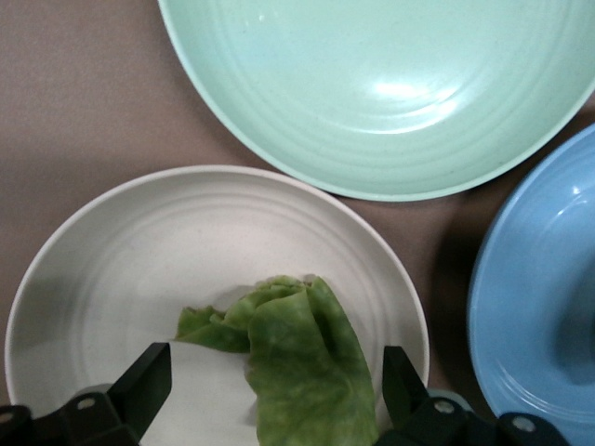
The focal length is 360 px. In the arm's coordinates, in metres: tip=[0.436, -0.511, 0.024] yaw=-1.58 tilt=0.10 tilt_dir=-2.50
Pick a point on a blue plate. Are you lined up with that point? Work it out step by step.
Blue plate: at (532, 299)
Spot straight below the gripper: (277, 354)
Error right in the image ≈ 0.139 m
Error up in the image ≈ 0.015 m
Image right, in the arm's axes = (cos(yaw), sin(yaw)) = (cos(-1.58), sin(-1.58)) = (-0.009, -1.000)
Image up, in the arm's axes = (-sin(yaw), cos(yaw)) = (1.000, -0.009)
Move = error right × image right + error up × image up = 0.139 × (-0.009, -1.000) + 0.015 × (1.000, -0.009) = (0.014, -0.139) m
New position = tip + move = (0.436, -0.511) + (0.014, -0.139) = (0.450, -0.650) m
Length of the move = √(0.014² + (-0.139)²) = 0.140 m
Lined up (within 0.02 m)? 0.140 ≥ 0.02, so no
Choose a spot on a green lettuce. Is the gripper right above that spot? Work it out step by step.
Green lettuce: at (309, 378)
Spot straight below the gripper: (277, 354)
Error right in the image ≈ 0.015 m
Error up in the image ≈ -0.013 m
Image right, in the arm's axes = (cos(yaw), sin(yaw)) = (cos(-1.58), sin(-1.58)) = (-0.009, -1.000)
Image up, in the arm's axes = (-sin(yaw), cos(yaw)) = (1.000, -0.009)
Move = error right × image right + error up × image up = 0.015 × (-0.009, -1.000) + (-0.013) × (1.000, -0.009) = (-0.013, -0.015) m
New position = tip + move = (0.436, -0.511) + (-0.013, -0.015) = (0.423, -0.526) m
Length of the move = √((-0.013)² + (-0.015)²) = 0.01985 m
Lined up (within 0.02 m)? 0.01985 < 0.02, so yes
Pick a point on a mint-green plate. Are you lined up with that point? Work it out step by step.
Mint-green plate: at (375, 99)
Spot straight below the gripper: (277, 354)
Error right in the image ≈ 0.049 m
Error up in the image ≈ 0.118 m
Image right, in the arm's axes = (cos(yaw), sin(yaw)) = (cos(-1.58), sin(-1.58)) = (-0.009, -1.000)
Image up, in the arm's axes = (-sin(yaw), cos(yaw)) = (1.000, -0.009)
Move = error right × image right + error up × image up = 0.049 × (-0.009, -1.000) + 0.118 × (1.000, -0.009) = (0.118, -0.050) m
New position = tip + move = (0.436, -0.511) + (0.118, -0.050) = (0.554, -0.561) m
Length of the move = √(0.118² + (-0.050)²) = 0.128 m
Lined up (within 0.02 m)? 0.128 ≥ 0.02, so no
